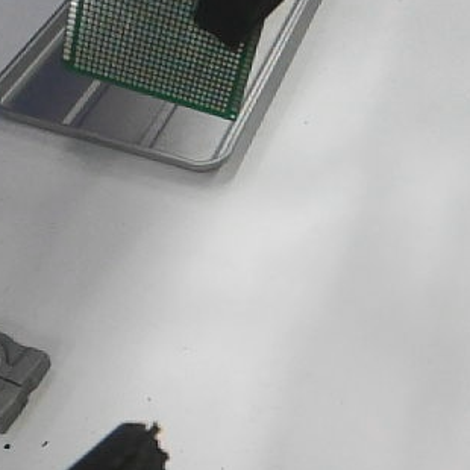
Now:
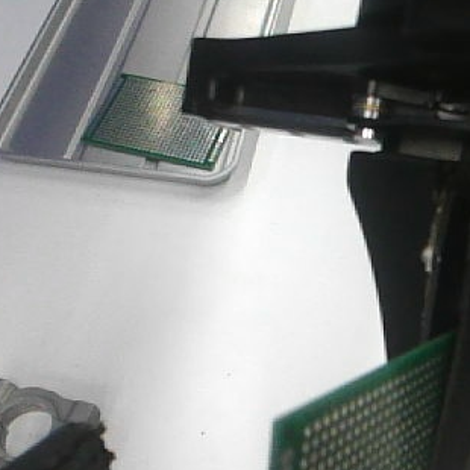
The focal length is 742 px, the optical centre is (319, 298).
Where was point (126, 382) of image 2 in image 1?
[82, 340]
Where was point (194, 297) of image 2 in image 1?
[164, 271]
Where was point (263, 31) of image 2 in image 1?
[275, 42]
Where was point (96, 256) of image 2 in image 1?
[74, 218]
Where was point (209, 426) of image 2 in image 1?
[157, 394]
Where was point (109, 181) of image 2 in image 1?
[101, 152]
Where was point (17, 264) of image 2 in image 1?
out of view
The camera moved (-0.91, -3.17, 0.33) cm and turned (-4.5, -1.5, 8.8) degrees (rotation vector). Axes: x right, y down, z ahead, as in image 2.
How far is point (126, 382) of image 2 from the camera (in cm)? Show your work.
In image 1: (82, 340)
Lens distortion: small
With the camera's turn undone = (82, 340) rotated by (4.5, 1.5, -8.8) degrees = (109, 316)
Shift in y = 316 - 382 = -66 px
Pixels from centre = 316 - 298 = 18 px
Depth = (focal length · move down - pixels from centre · move ahead) / shift = (742 · (-3.17) - 18 · 0.33) / (-66) = (-2352.14 - 5.94) / (-66) = -2358.08 / (-66) = 35.7 cm
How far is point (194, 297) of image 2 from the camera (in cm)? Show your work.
In image 1: (164, 271)
Lens distortion: small
With the camera's turn undone = (164, 271) rotated by (4.5, 1.5, -8.8) degrees = (177, 235)
Shift in y = 235 - 297 = -62 px
Pixels from centre = 235 - 298 = -63 px
Depth = (focal length · move down - pixels from centre · move ahead) / shift = (742 · (-3.17) - (-63) · 0.33) / (-62) = (-2352.14 - (-20.79)) / (-62) = -2331.35 / (-62) = 37.6 cm
